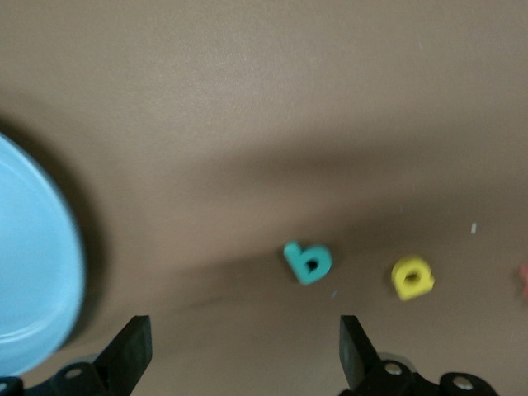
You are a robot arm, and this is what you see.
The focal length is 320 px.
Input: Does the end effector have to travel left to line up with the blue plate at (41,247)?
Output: yes
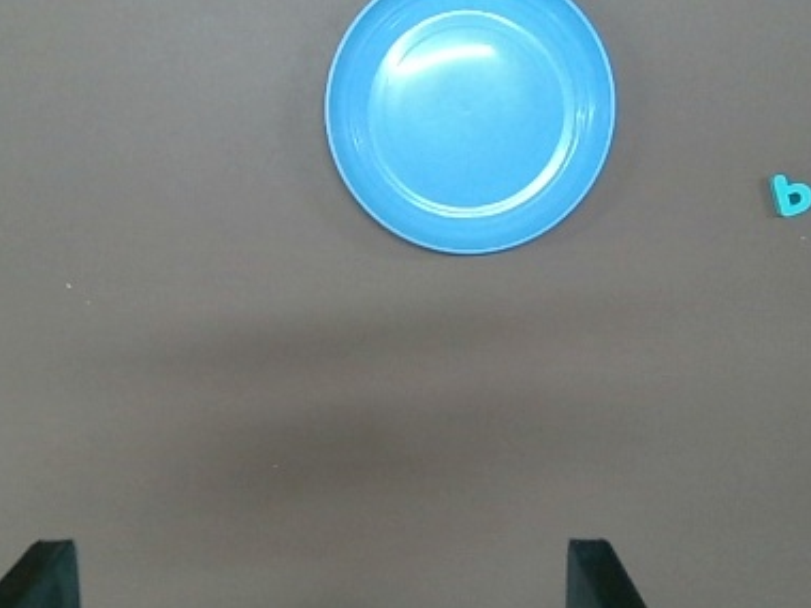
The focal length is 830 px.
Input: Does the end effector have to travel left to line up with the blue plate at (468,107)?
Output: no
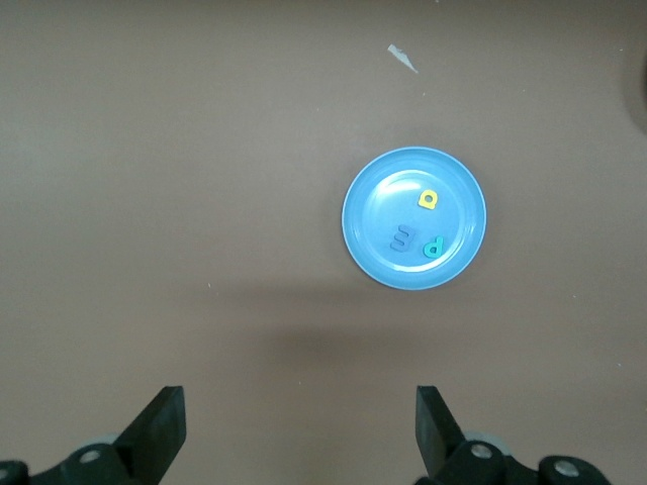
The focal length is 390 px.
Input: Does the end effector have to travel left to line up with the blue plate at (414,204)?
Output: no
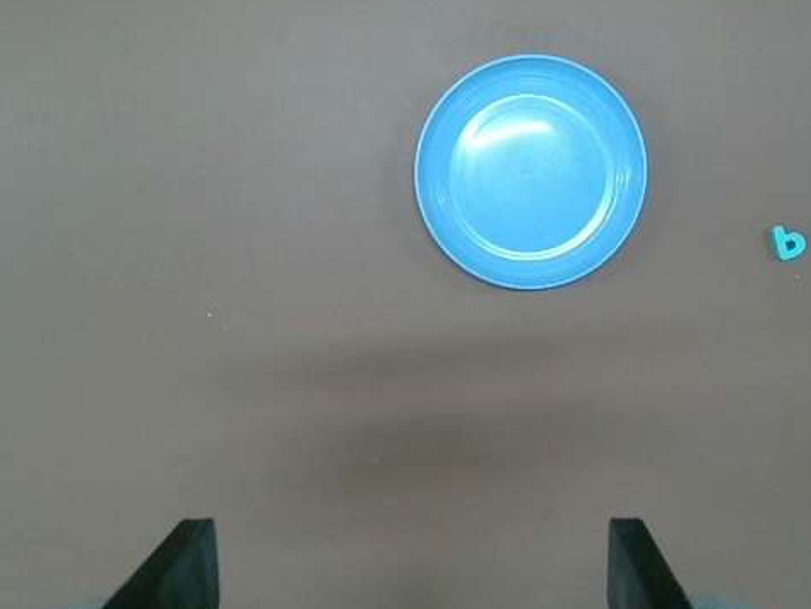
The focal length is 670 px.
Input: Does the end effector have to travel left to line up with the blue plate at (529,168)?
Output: no
